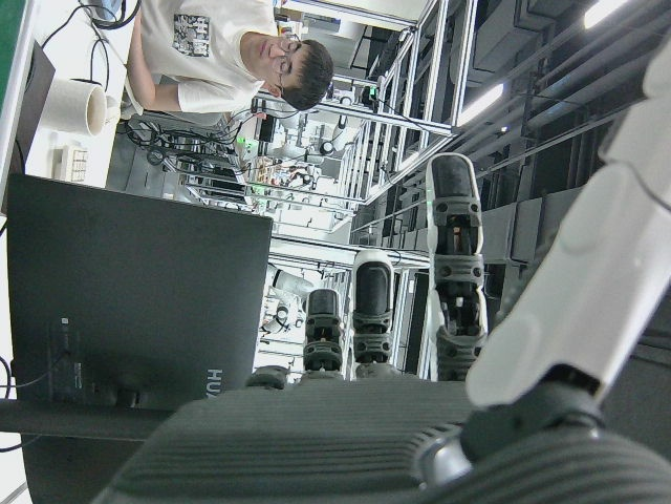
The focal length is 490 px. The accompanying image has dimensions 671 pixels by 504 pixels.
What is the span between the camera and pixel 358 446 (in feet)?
0.26

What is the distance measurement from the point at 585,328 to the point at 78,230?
627 millimetres

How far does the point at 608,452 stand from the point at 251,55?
1562 millimetres

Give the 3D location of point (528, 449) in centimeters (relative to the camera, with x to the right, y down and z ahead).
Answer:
(2.5, 2.6, 6.4)

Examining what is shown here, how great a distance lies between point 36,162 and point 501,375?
92.6cm

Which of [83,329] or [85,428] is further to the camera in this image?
[83,329]

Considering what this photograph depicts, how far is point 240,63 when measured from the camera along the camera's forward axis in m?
1.50

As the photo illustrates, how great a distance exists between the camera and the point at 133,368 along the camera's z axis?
2.124 ft

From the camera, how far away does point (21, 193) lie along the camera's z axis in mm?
580

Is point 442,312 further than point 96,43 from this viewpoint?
No

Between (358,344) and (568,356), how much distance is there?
0.15 metres

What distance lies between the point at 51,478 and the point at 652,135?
883 millimetres

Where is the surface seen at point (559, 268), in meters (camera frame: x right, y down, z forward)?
(0.035, 0.002, 0.076)

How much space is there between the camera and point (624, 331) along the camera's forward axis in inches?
2.77

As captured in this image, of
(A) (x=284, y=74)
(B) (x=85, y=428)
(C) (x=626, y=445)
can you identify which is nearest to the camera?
(C) (x=626, y=445)

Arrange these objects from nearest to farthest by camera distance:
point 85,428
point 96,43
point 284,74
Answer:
point 85,428, point 96,43, point 284,74

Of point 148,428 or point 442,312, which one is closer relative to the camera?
point 442,312

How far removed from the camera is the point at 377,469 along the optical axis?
0.07m

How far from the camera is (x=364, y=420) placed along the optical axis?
0.09 m

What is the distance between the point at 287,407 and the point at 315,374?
0.10m

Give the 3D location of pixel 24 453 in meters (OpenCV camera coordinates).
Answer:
(-0.459, 0.290, 0.709)

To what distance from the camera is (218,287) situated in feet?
2.01

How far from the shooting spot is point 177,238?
591mm
